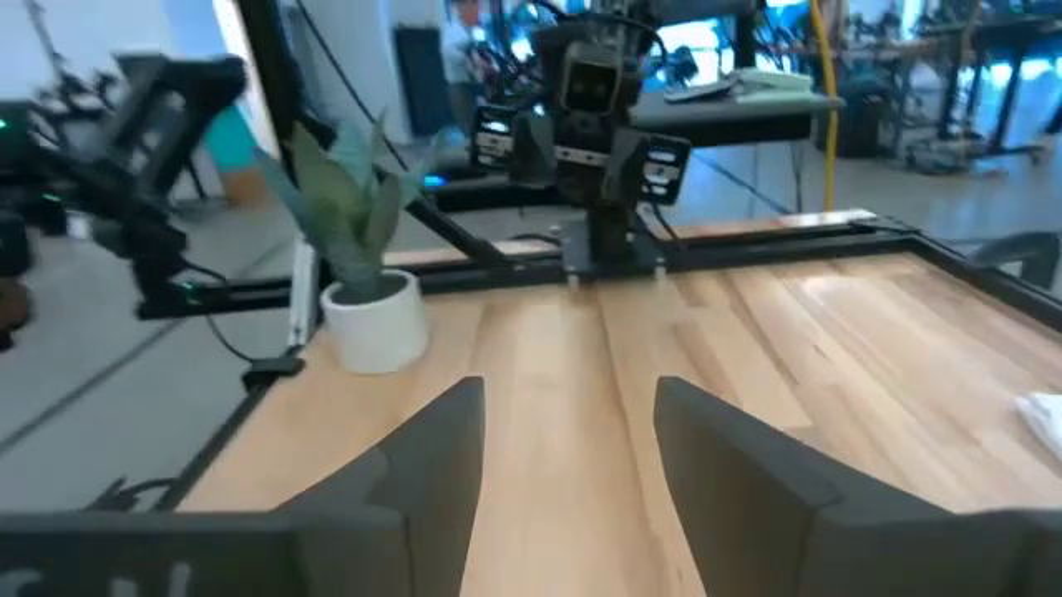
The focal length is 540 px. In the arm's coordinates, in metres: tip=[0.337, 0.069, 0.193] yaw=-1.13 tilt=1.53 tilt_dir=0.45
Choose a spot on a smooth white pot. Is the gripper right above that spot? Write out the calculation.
Smooth white pot: at (377, 330)
Spot straight below the gripper: below the image
Error right in the image ≈ -0.173 m
Error up in the image ≈ 0.362 m
Image right, in the arm's axes = (cos(yaw), sin(yaw)) = (cos(-1.13), sin(-1.13)) = (0.427, -0.904)
Image up, in the arm's axes = (-sin(yaw), cos(yaw)) = (0.904, 0.427)
Move = error right × image right + error up × image up = -0.173 × (0.427, -0.904) + 0.362 × (0.904, 0.427) = (0.253, 0.311) m
New position = tip + move = (0.337, 0.069) + (0.253, 0.311) = (0.590, 0.380) m
Length of the move = √(0.253² + 0.311²) = 0.401 m
Lined up (within 0.02 m)? 0.401 ≥ 0.02, so no
